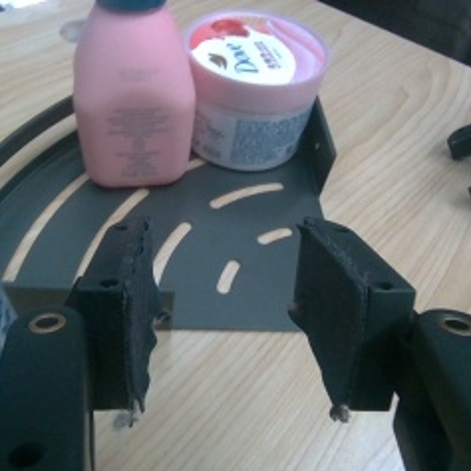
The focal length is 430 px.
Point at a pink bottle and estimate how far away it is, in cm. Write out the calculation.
Location: (132, 82)
Opposite edges: (74, 93), (193, 93)
Span in the image = 193 − 74 = 119 px
Real span ≈ 6.6 cm
Depth = focal length × real span / span in the image = 430 × 6.6 / 119 = 23.8 cm
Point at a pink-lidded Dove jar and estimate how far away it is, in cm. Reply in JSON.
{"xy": [259, 56], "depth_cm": 27.4}
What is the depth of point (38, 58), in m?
0.388
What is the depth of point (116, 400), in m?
0.077
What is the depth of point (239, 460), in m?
0.195
